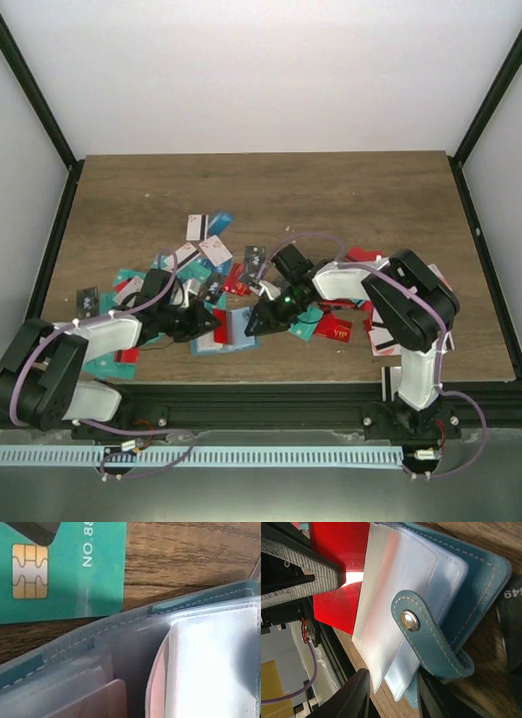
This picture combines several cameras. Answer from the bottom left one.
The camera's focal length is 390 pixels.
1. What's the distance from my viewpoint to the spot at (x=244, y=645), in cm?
approximately 12.6 centimetres
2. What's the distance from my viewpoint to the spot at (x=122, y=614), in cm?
approximately 10.4 centimetres
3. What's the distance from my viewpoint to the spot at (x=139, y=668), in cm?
approximately 10.3 centimetres
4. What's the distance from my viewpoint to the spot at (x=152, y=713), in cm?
approximately 10.2 centimetres
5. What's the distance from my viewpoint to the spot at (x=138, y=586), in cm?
approximately 10.9 centimetres
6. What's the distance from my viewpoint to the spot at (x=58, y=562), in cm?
approximately 8.8 centimetres
